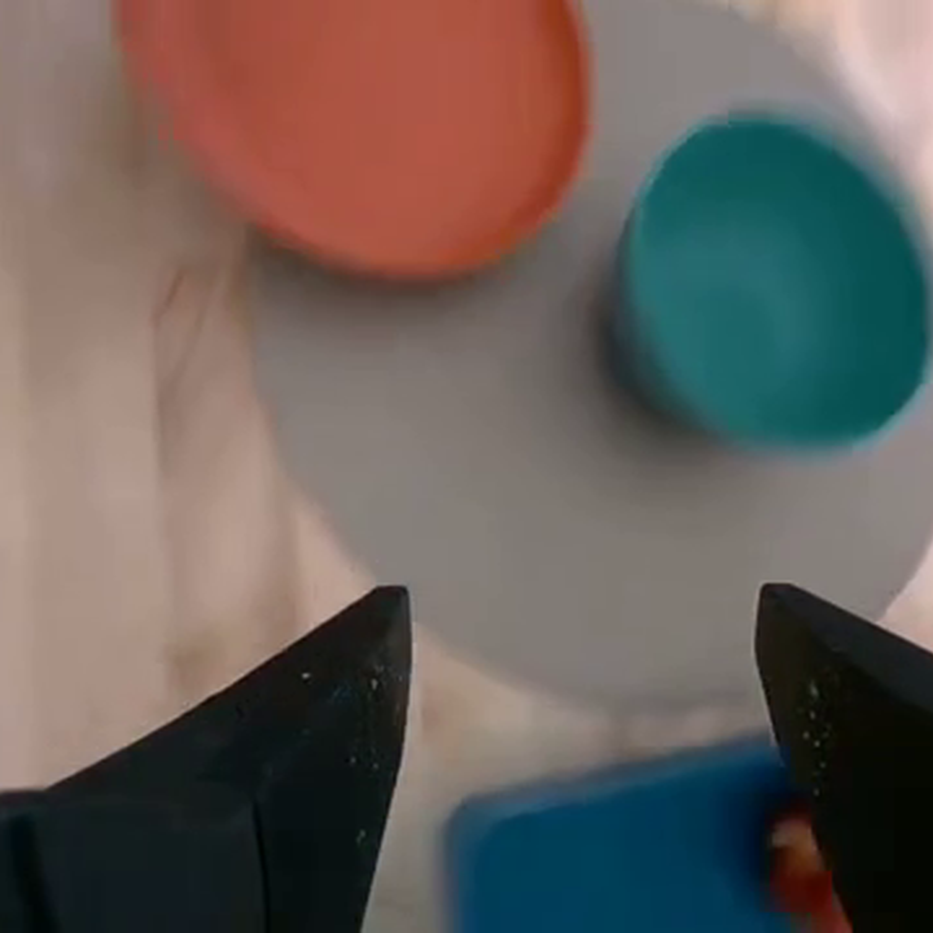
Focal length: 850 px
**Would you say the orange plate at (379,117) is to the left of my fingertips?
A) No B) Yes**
B) Yes

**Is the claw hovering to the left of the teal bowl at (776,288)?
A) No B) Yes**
B) Yes

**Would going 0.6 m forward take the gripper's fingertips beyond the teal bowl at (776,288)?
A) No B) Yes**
B) Yes

